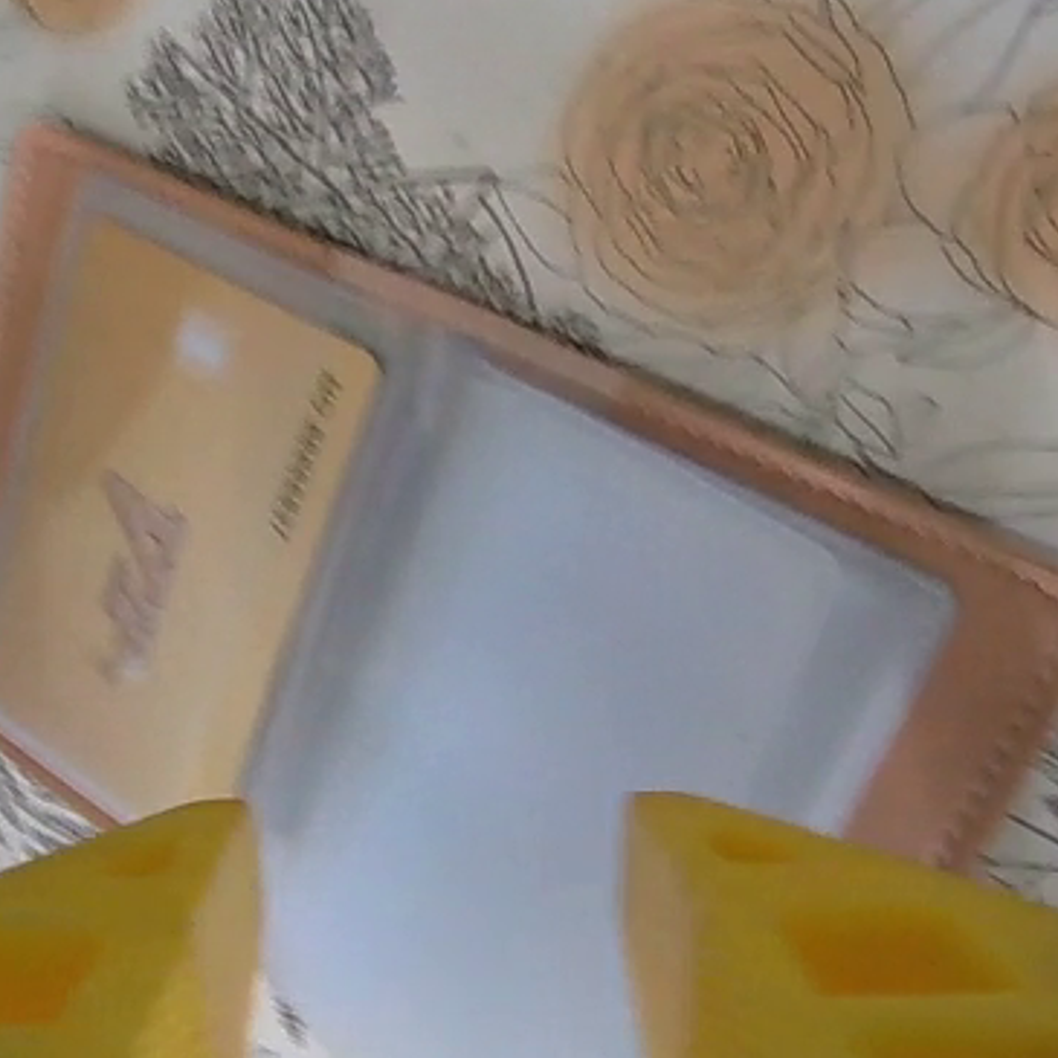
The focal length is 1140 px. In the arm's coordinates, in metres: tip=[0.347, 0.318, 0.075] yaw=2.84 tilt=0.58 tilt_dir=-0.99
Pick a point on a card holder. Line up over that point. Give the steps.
Card holder: pixel (572, 592)
Where the gripper would land: (644, 659)
Offset right in the image ~ -0.010 m
Offset up in the image ~ 0.008 m
Image right, in the arm's axes = (cos(yaw), sin(yaw)) = (cos(2.84), sin(2.84)) = (-0.955, 0.297)
Image up, in the arm's axes = (-sin(yaw), cos(yaw)) = (-0.297, -0.955)
Move = offset right * image right + offset up * image up = -0.010 * (-0.955, 0.297) + 0.008 * (-0.297, -0.955) = (0.007, -0.011) m
Goal = tip + move = (0.347, 0.318) + (0.007, -0.011) = (0.354, 0.307) m
Length of the move = sqrt(0.007**2 + (-0.011)**2) = 0.013 m
Lined up already (within 0.02 m)? 0.013 < 0.02, so yes
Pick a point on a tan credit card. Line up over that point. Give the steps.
Tan credit card: pixel (198, 413)
Where the gripper would land: (644, 659)
Offset right in the image ~ -0.067 m
Offset up in the image ~ 0.031 m
Image right, in the arm's axes = (cos(yaw), sin(yaw)) = (cos(2.84), sin(2.84)) = (-0.955, 0.297)
Image up, in the arm's axes = (-sin(yaw), cos(yaw)) = (-0.297, -0.955)
Move = offset right * image right + offset up * image up = -0.067 * (-0.955, 0.297) + 0.031 * (-0.297, -0.955) = (0.055, -0.050) m
Goal = tip + move = (0.347, 0.318) + (0.055, -0.050) = (0.402, 0.268) m
Length of the move = sqrt(0.055**2 + (-0.050)**2) = 0.074 m
Lined up already (within 0.02 m)? 0.074 >= 0.02, so no
